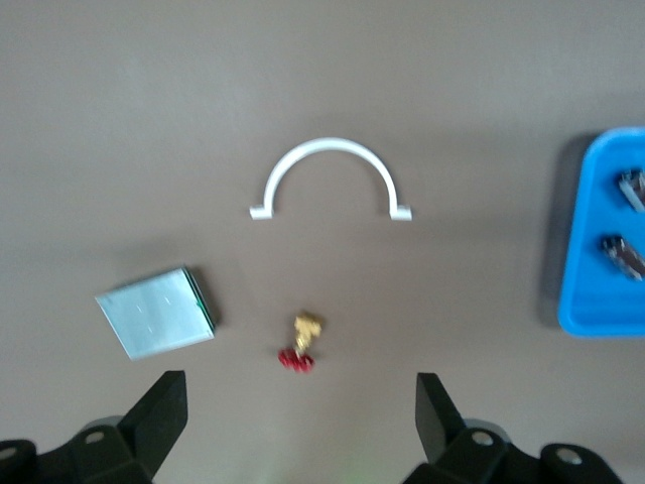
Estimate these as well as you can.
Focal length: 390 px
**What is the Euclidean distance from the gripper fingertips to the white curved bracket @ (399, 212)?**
34.7 centimetres.

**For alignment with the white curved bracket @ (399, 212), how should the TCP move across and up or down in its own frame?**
Right by 10.0 centimetres and up by 7.6 centimetres.

